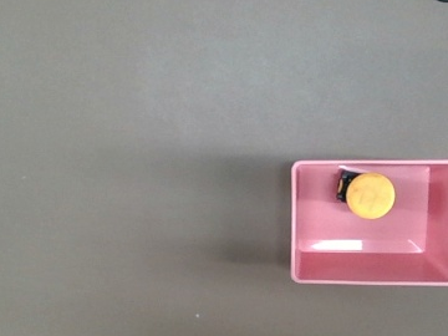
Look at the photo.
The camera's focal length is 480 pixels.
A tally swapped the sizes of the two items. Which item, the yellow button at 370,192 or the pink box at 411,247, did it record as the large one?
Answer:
the yellow button
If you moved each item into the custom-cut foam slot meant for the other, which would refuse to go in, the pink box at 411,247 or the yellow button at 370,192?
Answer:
the pink box
